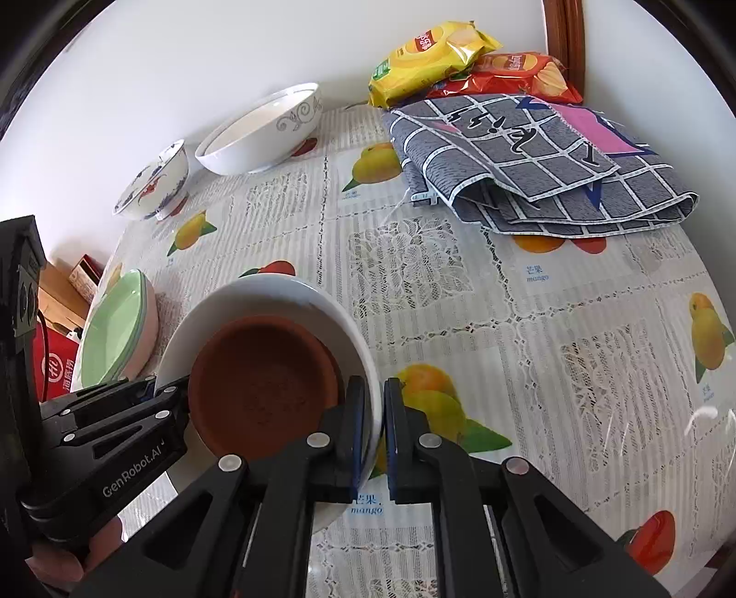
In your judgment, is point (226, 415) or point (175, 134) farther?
point (175, 134)

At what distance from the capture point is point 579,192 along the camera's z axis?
0.519ft

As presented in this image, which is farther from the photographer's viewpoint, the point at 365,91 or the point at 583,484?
the point at 365,91

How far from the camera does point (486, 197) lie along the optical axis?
0.17 meters

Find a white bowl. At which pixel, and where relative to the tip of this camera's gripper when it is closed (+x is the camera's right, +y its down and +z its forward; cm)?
[275,287], offset (-4.7, -4.9, -0.1)

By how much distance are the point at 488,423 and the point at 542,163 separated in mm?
195

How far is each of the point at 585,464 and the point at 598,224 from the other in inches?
6.30

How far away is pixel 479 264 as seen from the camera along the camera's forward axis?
176 mm

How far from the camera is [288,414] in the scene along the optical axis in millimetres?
121

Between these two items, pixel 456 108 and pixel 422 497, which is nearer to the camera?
pixel 422 497

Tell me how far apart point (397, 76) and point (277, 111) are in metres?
0.21

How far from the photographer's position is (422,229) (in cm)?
20.2

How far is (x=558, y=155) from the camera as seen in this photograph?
0.569ft

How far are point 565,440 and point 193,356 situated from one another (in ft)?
0.69

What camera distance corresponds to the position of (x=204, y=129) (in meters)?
0.37

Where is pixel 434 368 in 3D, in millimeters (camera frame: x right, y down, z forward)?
(34, 31, 155)

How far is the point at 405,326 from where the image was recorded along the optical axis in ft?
0.56

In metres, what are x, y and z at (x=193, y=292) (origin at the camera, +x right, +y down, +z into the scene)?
(-0.183, -0.021, 0.245)
